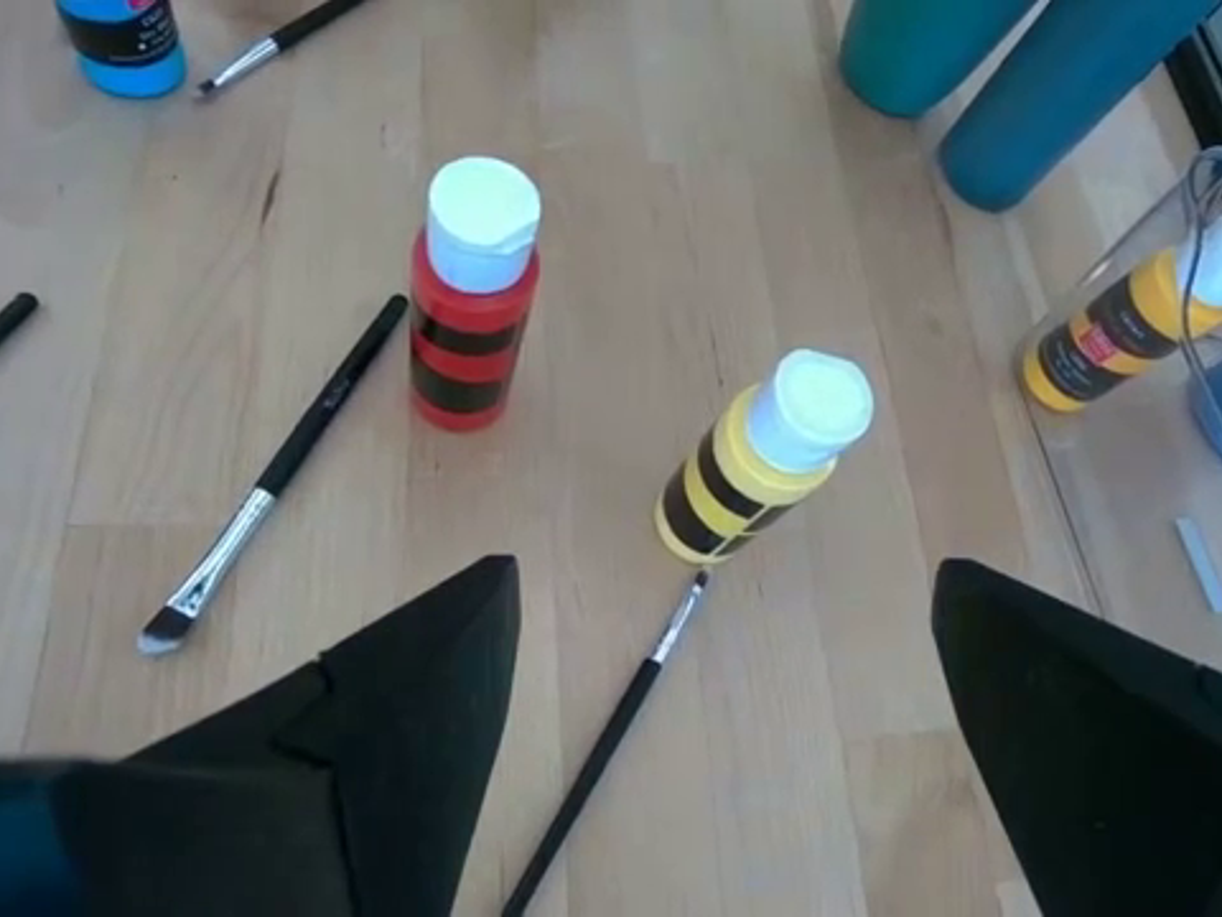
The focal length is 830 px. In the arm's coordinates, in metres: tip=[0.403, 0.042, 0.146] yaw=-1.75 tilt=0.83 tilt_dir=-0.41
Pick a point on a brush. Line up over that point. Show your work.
Brush: at (614, 742)
Going straight down, the gripper lands at: (562, 734)
Offset right in the image ~ 0.015 m
Offset up in the image ~ -0.001 m
Image right, in the arm's axes = (cos(yaw), sin(yaw)) = (cos(-1.75), sin(-1.75)) = (-0.178, -0.984)
Image up, in the arm's axes = (-sin(yaw), cos(yaw)) = (0.984, -0.178)
Move = offset right * image right + offset up * image up = 0.015 * (-0.178, -0.984) + (-0.001) * (0.984, -0.178) = (-0.004, -0.015) m
Goal = tip + move = (0.403, 0.042) + (-0.004, -0.015) = (0.399, 0.027) m
Length of the move = sqrt((-0.004)**2 + (-0.015)**2) = 0.016 m
Lined up to begin with (within 0.02 m)? 0.016 < 0.02, so yes
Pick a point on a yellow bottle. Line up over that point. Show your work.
Yellow bottle: at (752, 459)
Going straight down, the gripper lands at: (562, 734)
Offset right in the image ~ 0.036 m
Offset up in the image ~ 0.062 m
Image right, in the arm's axes = (cos(yaw), sin(yaw)) = (cos(-1.75), sin(-1.75)) = (-0.178, -0.984)
Image up, in the arm's axes = (-sin(yaw), cos(yaw)) = (0.984, -0.178)
Move = offset right * image right + offset up * image up = 0.036 * (-0.178, -0.984) + 0.062 * (0.984, -0.178) = (0.055, -0.046) m
Goal = tip + move = (0.403, 0.042) + (0.055, -0.046) = (0.458, -0.004) m
Length of the move = sqrt(0.055**2 + (-0.046)**2) = 0.072 m
Lined up to begin with (within 0.02 m)? 0.072 >= 0.02, so no
